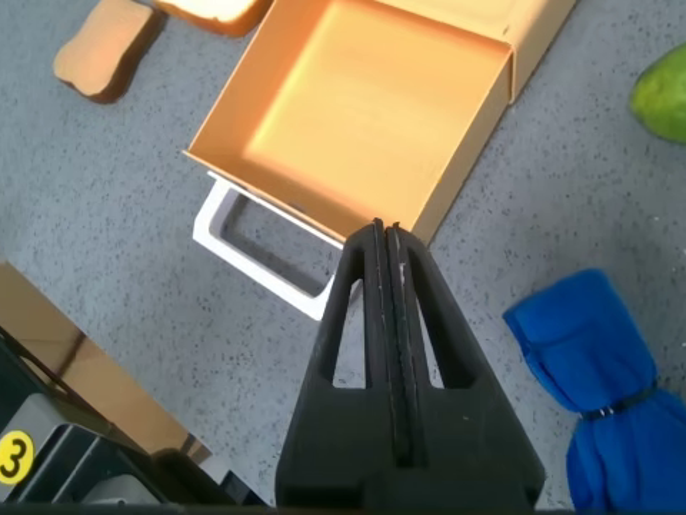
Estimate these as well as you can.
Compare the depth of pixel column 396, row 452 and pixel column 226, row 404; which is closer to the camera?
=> pixel column 396, row 452
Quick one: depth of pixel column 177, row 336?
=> roughly 40.4 cm
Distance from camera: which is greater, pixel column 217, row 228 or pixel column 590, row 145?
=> pixel column 217, row 228
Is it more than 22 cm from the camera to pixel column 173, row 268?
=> yes
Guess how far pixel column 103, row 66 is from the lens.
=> roughly 48.5 cm
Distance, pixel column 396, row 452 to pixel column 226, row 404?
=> roughly 33.6 cm
